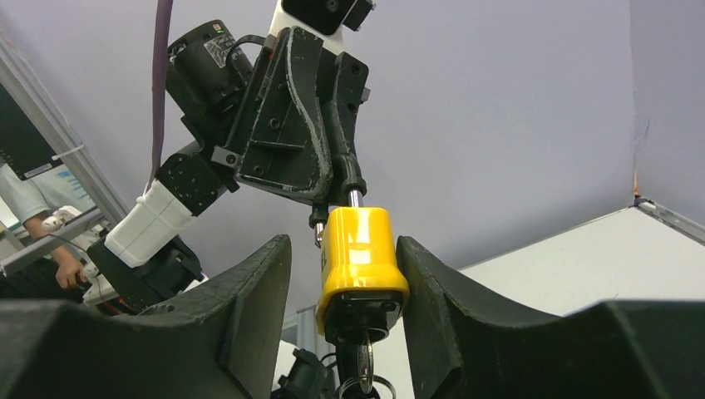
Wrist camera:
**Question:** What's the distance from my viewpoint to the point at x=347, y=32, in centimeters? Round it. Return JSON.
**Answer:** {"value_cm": 62}

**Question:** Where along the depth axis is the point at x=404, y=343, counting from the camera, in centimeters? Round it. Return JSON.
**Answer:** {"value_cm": 69}

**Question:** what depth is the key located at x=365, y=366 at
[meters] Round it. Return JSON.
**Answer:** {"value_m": 0.12}

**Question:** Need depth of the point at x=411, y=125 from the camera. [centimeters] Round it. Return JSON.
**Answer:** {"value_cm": 70}

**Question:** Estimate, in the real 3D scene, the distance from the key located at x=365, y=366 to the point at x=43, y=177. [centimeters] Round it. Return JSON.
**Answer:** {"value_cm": 200}

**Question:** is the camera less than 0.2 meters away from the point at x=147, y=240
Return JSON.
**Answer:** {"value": false}

